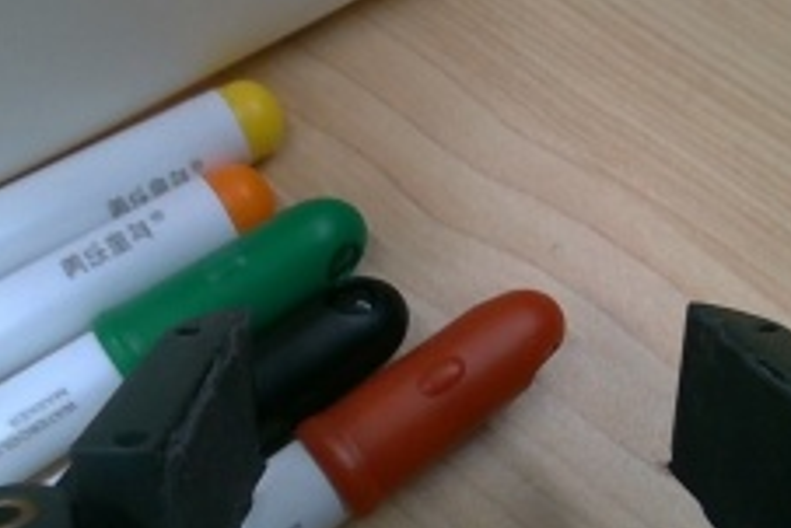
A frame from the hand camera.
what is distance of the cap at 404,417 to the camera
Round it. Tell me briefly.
Seen from the camera, the cap at 404,417 lies at a depth of 11 centimetres.

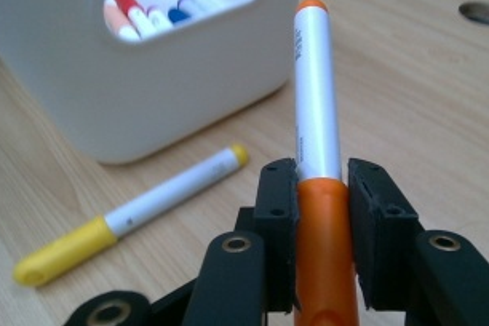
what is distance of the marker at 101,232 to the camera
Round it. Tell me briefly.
Seen from the camera, the marker at 101,232 lies at a depth of 18 centimetres.

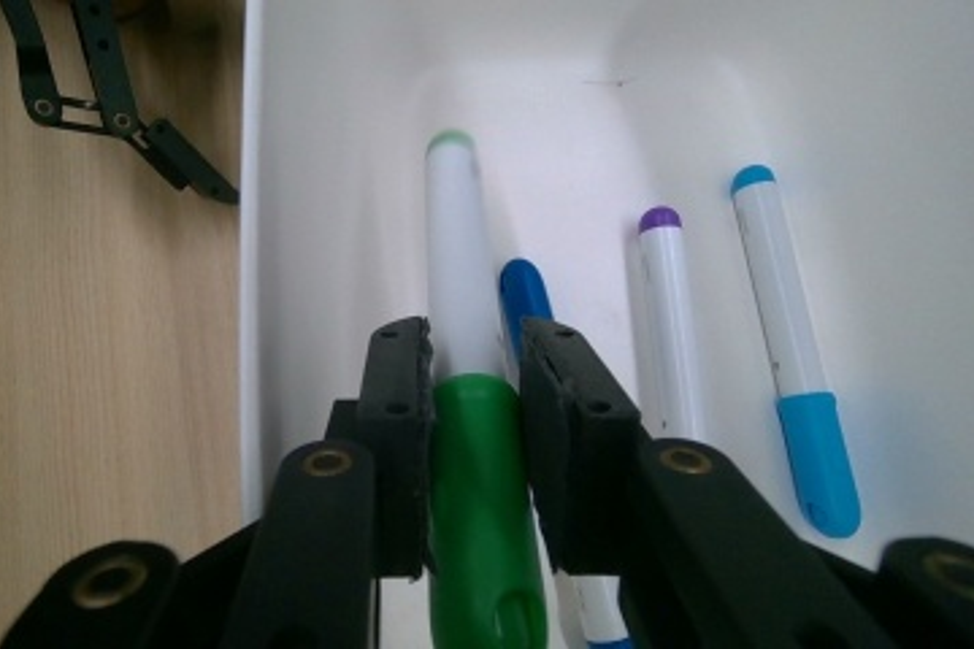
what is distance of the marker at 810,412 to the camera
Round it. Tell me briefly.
Seen from the camera, the marker at 810,412 lies at a depth of 20 centimetres.

